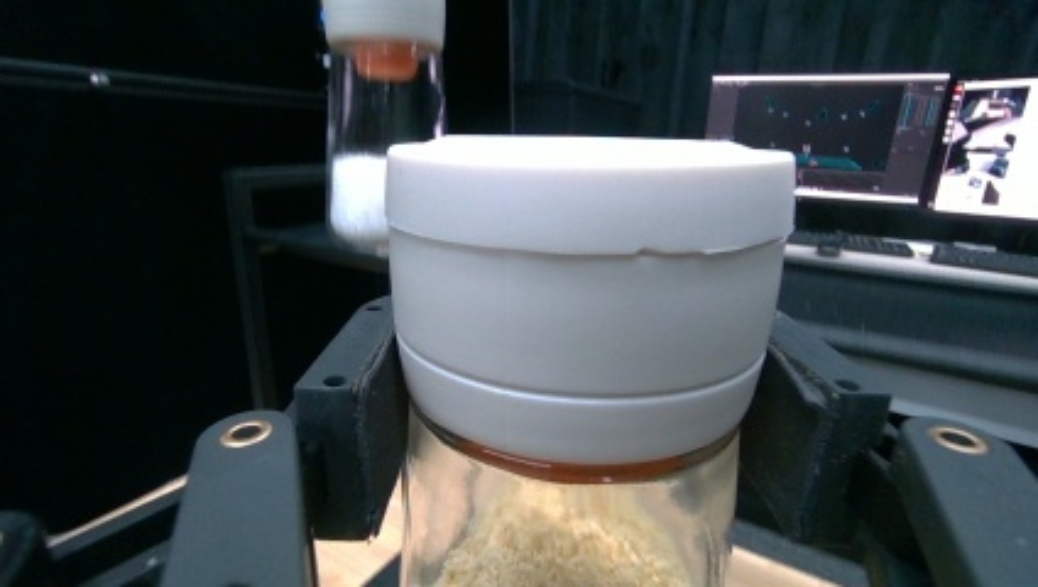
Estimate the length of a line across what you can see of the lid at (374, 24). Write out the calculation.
Actual size ≈ 5.1 cm
Endpoints: (326, 24), (444, 24)
Apparent size = 444 − 326 = 118 px
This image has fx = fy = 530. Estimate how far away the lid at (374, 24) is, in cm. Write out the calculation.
Depth = focal length × actual size / apparent size = 530 × 5.1 / 118 = 22.9 cm
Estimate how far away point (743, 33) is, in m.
2.05
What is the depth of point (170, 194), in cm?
108.2
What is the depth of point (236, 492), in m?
0.06
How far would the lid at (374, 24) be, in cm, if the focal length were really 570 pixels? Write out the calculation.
Depth = focal length × actual size / apparent size = 570 × 5.1 / 118 = 24.6 cm
